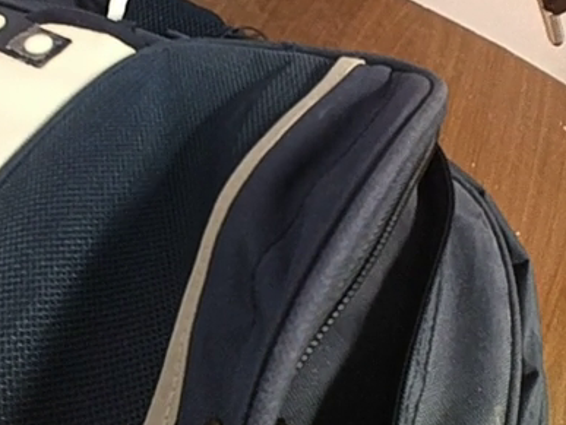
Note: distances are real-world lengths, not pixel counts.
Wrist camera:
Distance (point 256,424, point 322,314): 2.6 centimetres.
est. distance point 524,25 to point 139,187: 46.9 centimetres.
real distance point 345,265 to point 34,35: 21.2 centimetres.
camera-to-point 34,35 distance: 22.1 centimetres.
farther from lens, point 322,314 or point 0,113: Point 0,113.
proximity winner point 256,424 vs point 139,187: Point 256,424.
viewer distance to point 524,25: 46.3 centimetres.
